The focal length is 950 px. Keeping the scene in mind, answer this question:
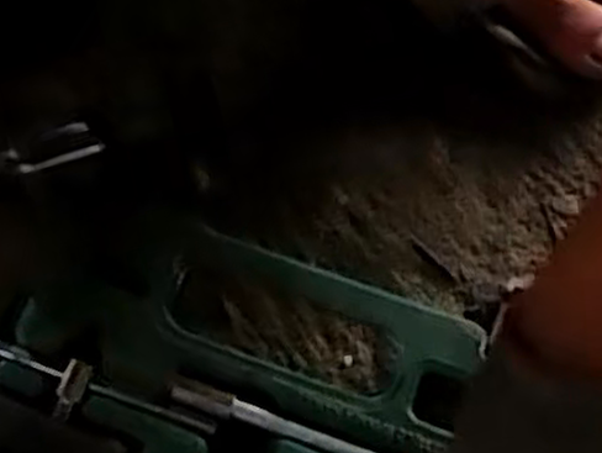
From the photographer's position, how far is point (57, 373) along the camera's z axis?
0.373 m

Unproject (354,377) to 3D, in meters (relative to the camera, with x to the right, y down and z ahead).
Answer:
(0.022, 0.063, 0.391)

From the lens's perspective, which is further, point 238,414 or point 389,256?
point 389,256

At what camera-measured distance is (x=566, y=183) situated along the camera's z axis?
403 mm

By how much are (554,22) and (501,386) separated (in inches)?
7.91

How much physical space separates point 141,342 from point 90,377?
0.023 meters

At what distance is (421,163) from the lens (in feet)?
1.368

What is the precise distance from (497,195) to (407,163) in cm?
4.2

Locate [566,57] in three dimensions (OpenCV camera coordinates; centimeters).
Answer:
(11.1, -7.1, 39.3)

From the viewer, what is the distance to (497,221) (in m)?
0.400

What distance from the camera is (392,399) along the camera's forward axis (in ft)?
1.158

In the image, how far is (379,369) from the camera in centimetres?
38.8

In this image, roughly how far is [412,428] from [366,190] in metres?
0.114

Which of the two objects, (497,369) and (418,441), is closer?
(497,369)

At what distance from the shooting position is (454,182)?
410 mm

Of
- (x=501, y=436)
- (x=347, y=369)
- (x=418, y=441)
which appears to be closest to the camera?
(x=501, y=436)

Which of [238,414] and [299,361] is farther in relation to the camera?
[299,361]

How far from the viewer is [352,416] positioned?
35.4cm

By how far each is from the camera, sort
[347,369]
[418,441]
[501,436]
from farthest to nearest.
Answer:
[347,369], [418,441], [501,436]

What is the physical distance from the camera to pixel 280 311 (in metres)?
0.401

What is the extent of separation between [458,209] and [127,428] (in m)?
0.163

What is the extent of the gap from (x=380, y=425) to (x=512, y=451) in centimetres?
10.7

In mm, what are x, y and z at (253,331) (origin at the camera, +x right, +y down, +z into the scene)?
(-20, 44, 400)
